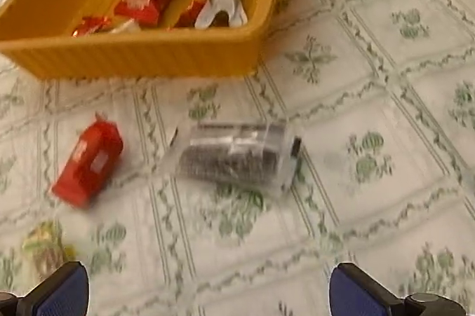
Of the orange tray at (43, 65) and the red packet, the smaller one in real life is the red packet.
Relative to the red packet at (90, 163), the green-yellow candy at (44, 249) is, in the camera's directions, 2.3 centimetres to the left, 5.3 centimetres down and 3.6 centimetres back.
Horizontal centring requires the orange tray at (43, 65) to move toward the right.
